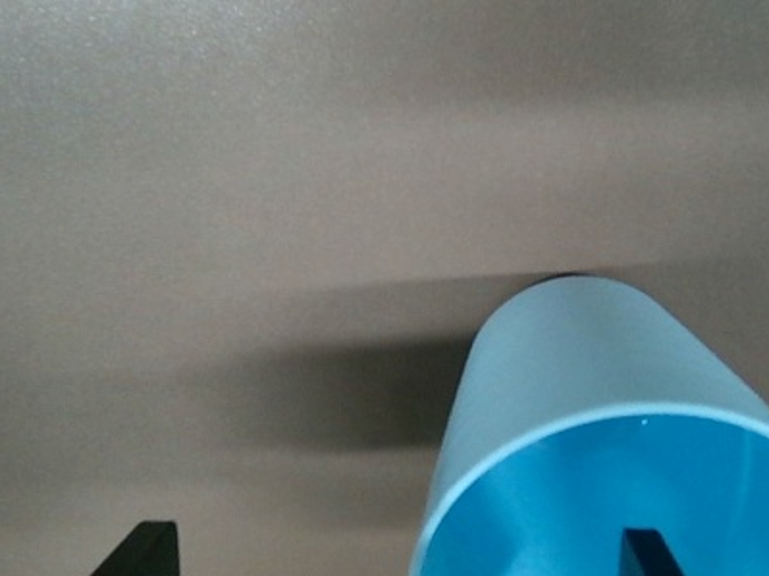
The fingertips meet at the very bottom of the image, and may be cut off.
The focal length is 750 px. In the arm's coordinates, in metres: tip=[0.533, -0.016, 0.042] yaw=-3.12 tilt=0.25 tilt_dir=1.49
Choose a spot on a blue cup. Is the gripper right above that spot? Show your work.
Blue cup: pixel (525, 499)
Going straight down, the gripper lands at: (415, 449)
Gap right in the picture ≈ 0.029 m
Gap up in the picture ≈ -0.001 m
Picture right, in the arm's axes = (cos(yaw), sin(yaw)) = (cos(-3.12), sin(-3.12)) = (-1.000, -0.022)
Picture up, in the arm's axes = (-sin(yaw), cos(yaw)) = (0.022, -1.000)
Move = gap right × picture right + gap up × picture up = 0.029 × (-1.000, -0.022) + (-0.001) × (0.022, -1.000) = (-0.029, 0.000) m
New position = tip + move = (0.533, -0.016) + (-0.029, 0.000) = (0.504, -0.016) m
Length of the move = √((-0.029)² + 0.000²) = 0.029 m
Lined up (within 0.02 m)? 0.029 ≥ 0.02, so no
